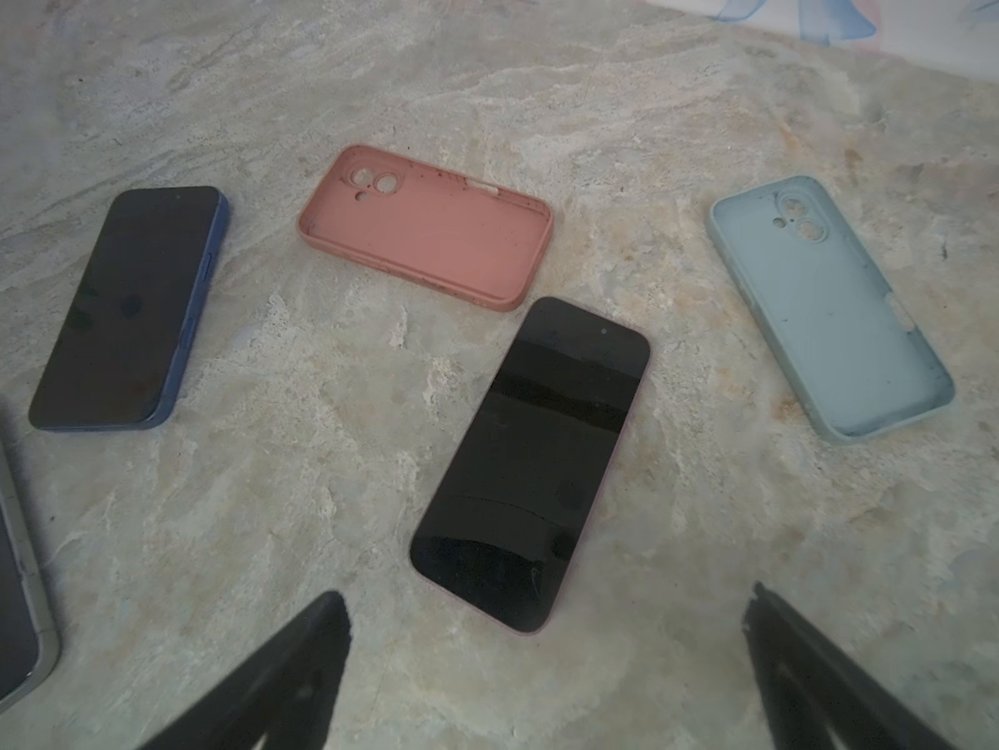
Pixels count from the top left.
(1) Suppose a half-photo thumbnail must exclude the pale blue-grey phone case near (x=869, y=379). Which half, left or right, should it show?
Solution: left
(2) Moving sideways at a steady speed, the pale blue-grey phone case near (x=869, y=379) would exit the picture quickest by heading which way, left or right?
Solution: right
